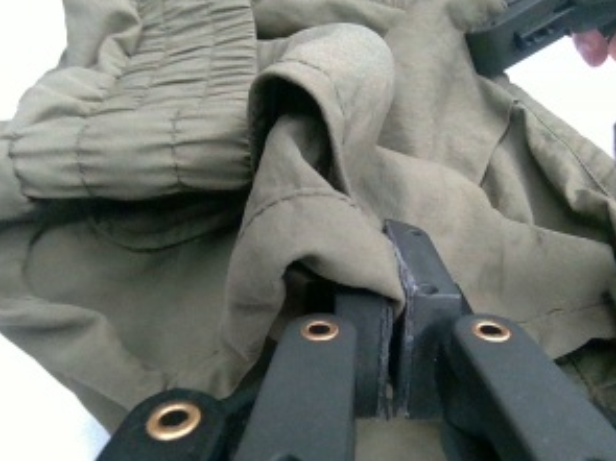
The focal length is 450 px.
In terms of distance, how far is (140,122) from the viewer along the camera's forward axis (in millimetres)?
137

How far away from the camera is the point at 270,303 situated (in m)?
0.083

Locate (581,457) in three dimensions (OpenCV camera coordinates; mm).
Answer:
(28, 24, 45)

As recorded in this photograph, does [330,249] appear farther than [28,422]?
No

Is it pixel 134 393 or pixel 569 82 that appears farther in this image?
pixel 569 82

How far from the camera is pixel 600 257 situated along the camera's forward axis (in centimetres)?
14.5

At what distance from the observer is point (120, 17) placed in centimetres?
20.9

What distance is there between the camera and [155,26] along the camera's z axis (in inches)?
8.38

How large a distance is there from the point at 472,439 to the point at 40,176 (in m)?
0.125

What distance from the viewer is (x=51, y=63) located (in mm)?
239

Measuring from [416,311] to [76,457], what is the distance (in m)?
0.108

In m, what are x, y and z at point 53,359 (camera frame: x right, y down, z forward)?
(-0.063, 0.032, 0.115)

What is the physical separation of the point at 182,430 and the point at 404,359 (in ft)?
0.136

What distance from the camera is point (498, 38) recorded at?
0.186 m

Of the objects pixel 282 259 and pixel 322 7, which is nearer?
pixel 282 259

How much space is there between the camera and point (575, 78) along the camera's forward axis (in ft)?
1.106

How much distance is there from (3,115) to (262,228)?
0.185 meters
